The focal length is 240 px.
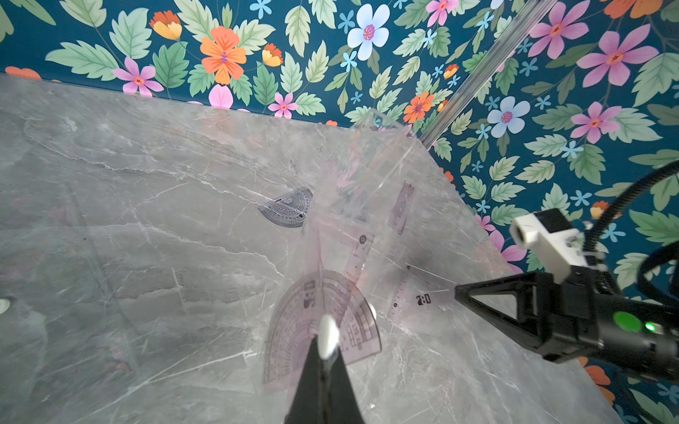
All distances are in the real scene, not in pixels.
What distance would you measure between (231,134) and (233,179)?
9.7 cm

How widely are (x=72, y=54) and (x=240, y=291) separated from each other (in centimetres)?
40.0

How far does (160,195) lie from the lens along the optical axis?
29.7cm

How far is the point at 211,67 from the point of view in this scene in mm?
406

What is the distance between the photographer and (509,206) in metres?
0.588

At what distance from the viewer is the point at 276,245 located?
1.063ft

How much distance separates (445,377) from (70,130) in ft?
1.865

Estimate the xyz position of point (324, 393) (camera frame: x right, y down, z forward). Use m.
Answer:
(-0.001, 0.047, 0.066)

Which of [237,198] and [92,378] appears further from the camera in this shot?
[237,198]

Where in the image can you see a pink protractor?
(294,330)

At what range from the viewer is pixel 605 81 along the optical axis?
44.4cm

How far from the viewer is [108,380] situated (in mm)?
193

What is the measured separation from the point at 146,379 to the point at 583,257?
423mm

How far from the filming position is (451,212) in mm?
555

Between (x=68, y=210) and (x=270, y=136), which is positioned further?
(x=270, y=136)

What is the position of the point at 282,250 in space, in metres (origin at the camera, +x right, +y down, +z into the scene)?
(-0.063, 0.048, 0.323)

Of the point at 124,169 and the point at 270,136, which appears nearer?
the point at 124,169

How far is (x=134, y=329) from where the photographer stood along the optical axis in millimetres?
217

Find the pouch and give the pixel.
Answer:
[371,176]
